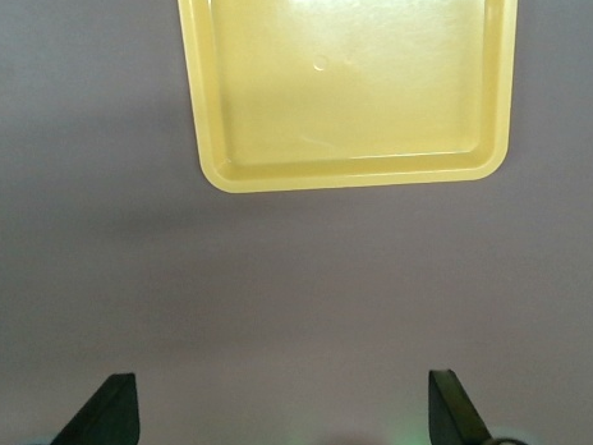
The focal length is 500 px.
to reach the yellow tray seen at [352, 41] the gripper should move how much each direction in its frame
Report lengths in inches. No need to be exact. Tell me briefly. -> Travel 2 inches right, 7 inches up and 15 inches forward.
